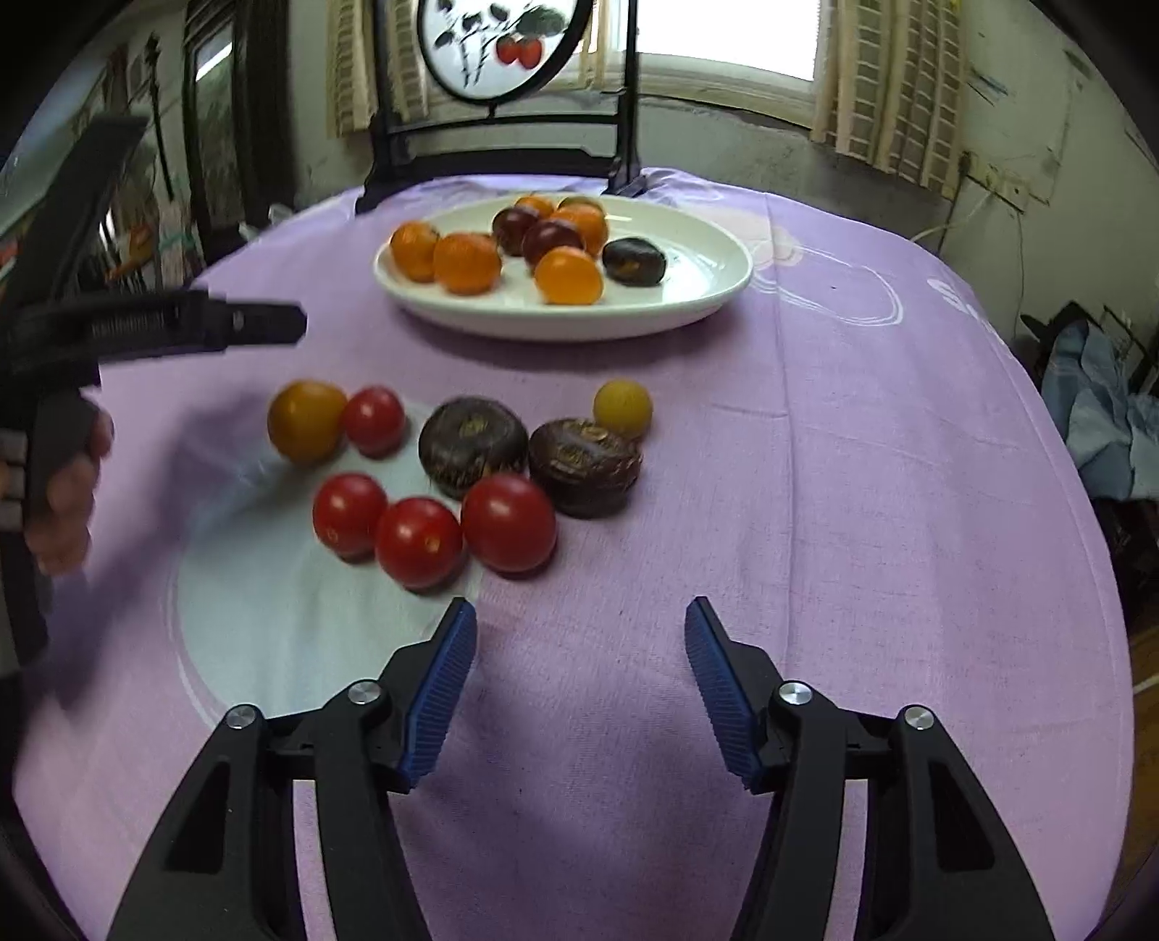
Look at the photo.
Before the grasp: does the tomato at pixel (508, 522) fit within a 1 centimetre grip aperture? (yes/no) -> No.
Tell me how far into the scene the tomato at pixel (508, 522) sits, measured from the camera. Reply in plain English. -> As far as I can tell, the tomato at pixel (508, 522) is 13.3 centimetres from the camera.
